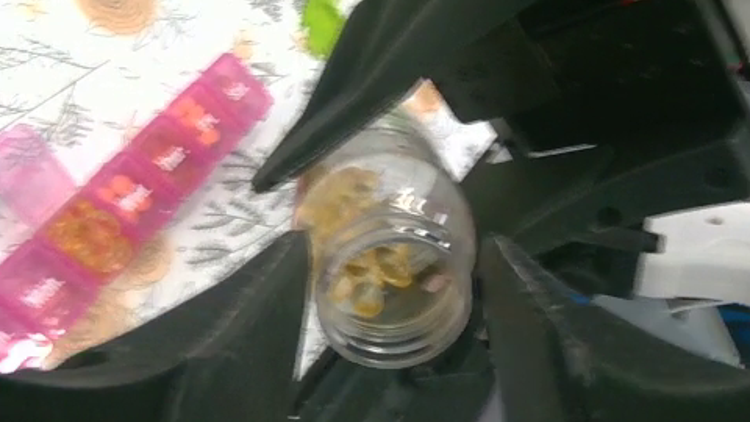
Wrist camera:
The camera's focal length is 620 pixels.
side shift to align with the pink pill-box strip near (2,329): 0.160 meters left
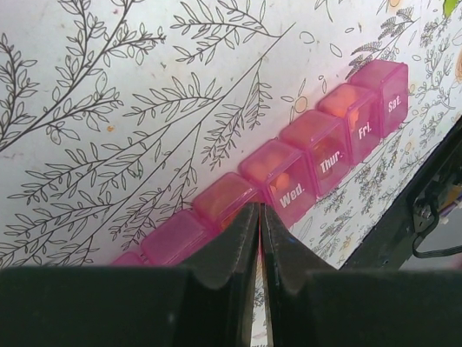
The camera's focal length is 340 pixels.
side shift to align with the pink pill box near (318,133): 0.029 meters right
